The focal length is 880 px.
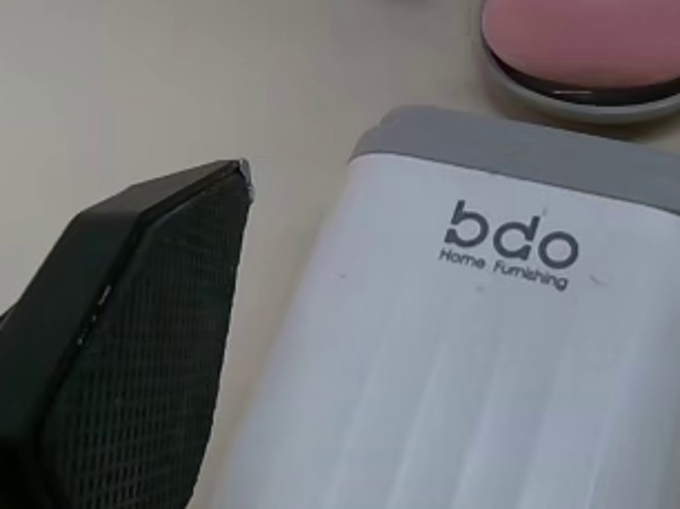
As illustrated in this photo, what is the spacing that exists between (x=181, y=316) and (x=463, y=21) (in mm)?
133

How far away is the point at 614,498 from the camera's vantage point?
11.0 centimetres

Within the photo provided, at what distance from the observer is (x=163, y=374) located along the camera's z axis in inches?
3.16

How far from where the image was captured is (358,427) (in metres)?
0.12

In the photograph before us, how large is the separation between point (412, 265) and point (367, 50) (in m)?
0.08

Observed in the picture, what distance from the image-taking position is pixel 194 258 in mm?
88

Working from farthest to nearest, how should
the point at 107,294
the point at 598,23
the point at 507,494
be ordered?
the point at 598,23 > the point at 507,494 > the point at 107,294

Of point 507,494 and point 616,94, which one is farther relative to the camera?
point 616,94

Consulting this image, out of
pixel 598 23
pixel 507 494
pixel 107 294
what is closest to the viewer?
pixel 107 294

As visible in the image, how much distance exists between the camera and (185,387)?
86mm

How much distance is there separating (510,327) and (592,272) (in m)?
0.01

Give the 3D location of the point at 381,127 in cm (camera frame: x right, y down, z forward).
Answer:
(0.7, -2.2, 14.9)

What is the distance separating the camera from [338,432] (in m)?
0.12

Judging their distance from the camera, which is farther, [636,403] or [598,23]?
[598,23]

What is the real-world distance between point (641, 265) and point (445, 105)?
0.249 feet

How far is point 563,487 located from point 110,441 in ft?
0.21

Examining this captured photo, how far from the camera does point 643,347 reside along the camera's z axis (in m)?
0.12

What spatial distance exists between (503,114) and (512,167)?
5.0 centimetres

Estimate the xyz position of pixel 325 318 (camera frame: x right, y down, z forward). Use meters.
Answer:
(-0.002, 0.009, 0.132)

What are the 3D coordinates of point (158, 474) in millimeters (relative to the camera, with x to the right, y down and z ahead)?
(-15, 18, 79)

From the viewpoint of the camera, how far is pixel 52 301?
71 millimetres

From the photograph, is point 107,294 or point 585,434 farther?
point 585,434

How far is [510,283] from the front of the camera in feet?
0.41
